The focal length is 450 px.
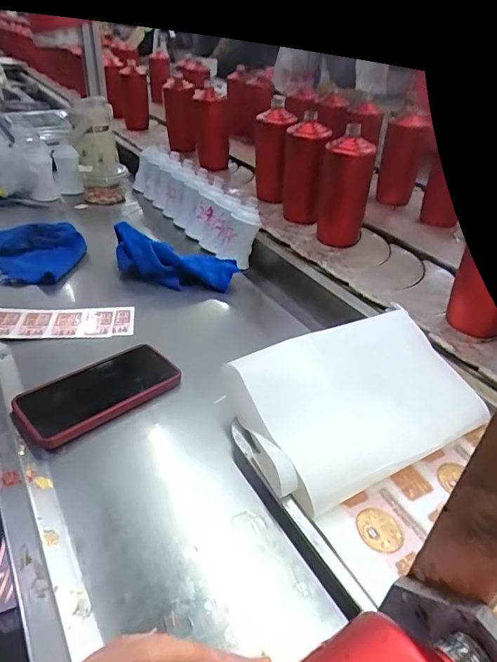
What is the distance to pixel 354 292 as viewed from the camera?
68.5 centimetres

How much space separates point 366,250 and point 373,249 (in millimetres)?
13

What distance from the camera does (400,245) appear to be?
32.90 inches

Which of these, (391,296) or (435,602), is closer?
(435,602)

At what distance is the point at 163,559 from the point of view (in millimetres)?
362

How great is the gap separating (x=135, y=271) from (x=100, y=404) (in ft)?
1.068

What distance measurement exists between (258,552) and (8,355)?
0.388 metres

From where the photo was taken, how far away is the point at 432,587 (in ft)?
0.823

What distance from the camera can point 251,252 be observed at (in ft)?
2.696

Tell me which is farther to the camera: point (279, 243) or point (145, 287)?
point (279, 243)

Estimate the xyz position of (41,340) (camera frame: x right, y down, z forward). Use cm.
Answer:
(-26.9, 1.2, 59.1)

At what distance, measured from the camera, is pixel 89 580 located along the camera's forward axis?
1.131ft

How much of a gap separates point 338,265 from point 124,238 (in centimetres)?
36.0

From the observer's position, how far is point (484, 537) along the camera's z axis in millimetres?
217

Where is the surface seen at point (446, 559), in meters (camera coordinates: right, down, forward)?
(0.106, 0.122, 0.243)

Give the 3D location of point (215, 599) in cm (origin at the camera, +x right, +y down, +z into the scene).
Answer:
(-2.4, 20.0, 33.9)

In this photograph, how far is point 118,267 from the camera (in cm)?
75.7

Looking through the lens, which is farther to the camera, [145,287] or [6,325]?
[145,287]

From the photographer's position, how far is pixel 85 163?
1094 millimetres

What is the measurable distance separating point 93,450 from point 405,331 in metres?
0.378

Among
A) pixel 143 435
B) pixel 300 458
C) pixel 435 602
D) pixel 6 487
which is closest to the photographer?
pixel 435 602

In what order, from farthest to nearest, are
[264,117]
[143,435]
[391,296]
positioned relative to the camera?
[264,117] → [391,296] → [143,435]

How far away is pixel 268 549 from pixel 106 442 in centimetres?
19.6
